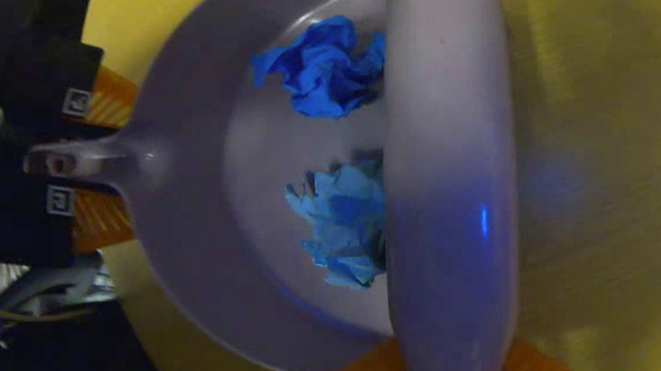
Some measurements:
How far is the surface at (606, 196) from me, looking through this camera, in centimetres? approx. 9.9 cm
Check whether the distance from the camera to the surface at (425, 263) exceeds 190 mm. no
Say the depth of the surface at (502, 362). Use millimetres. approx. 84 mm
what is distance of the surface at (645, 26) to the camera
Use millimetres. approx. 85 mm
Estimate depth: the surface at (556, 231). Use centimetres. approx. 10.9 cm
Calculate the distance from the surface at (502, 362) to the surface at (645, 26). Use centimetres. approx. 13.7 cm
